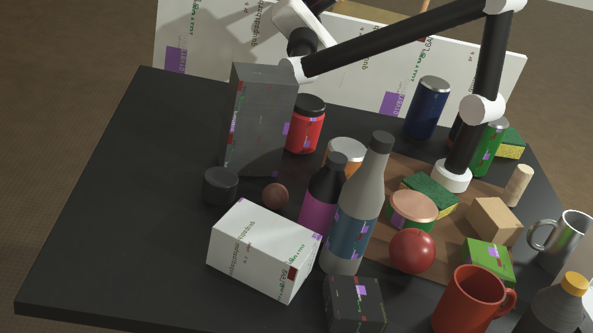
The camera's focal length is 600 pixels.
<question>Please report the distance between the lens and the bottle seen at (555, 307).</question>
<answer>74.1 cm</answer>
<question>Measure the straight-line distance from the bottle seen at (555, 307) to the box seen at (257, 118).</question>
<answer>50.6 cm</answer>
<question>What's the camera's distance to the ball seen at (274, 196)?</question>
<answer>94.0 cm</answer>
<question>please estimate depth for the surface at (370, 25)</question>
<answer>141.9 cm</answer>
<question>How much distance lies between the ball seen at (274, 196) and the surface at (554, 329), point to point?</question>
<answer>43.3 cm</answer>
<question>In three-dimensional space, how far apart are the surface at (145, 254) and the surface at (579, 215)?</question>
<answer>69.3 cm</answer>
<question>Is it more than 200 cm from the camera to the box seen at (257, 118)? True or false?</question>
<answer>false</answer>
<question>Between the surface at (554, 329) and the surface at (489, 108), which is further from where the shot was taken?</question>
<answer>the surface at (489, 108)</answer>
